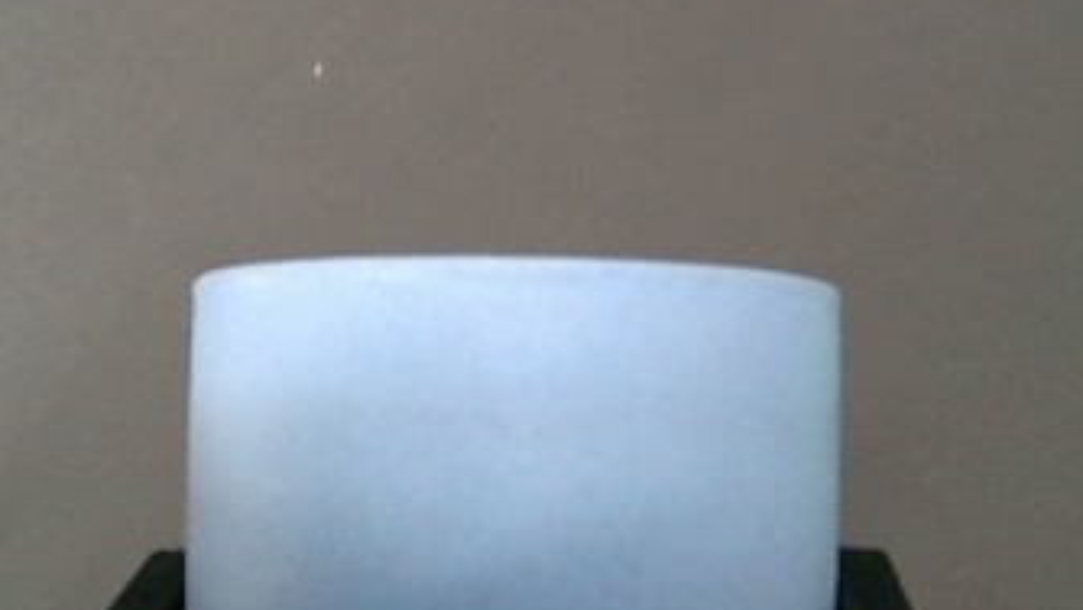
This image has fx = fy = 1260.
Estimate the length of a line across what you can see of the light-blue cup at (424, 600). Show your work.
Actual size ≈ 6.4 cm
Endpoints: (189, 600), (831, 600)
Apparent size = 831 - 189 = 642 px
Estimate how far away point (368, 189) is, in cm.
51.6
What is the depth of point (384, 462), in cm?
10.9
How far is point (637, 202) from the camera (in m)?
0.512
